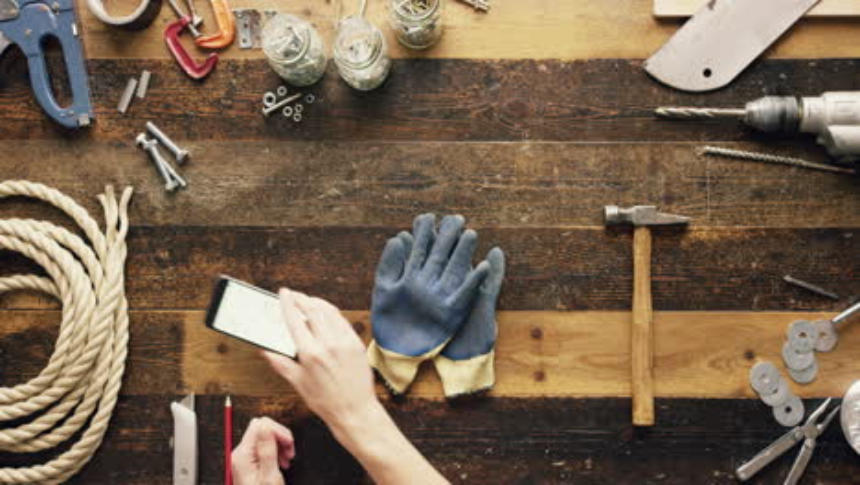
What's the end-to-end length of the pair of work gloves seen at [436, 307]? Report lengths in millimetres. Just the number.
240

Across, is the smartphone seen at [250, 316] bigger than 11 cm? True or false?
false

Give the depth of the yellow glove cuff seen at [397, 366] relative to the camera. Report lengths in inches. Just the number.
51.1

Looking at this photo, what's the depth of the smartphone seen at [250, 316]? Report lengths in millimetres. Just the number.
1250

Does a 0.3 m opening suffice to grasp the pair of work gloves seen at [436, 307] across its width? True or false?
true

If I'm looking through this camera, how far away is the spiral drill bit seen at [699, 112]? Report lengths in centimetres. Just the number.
131.5

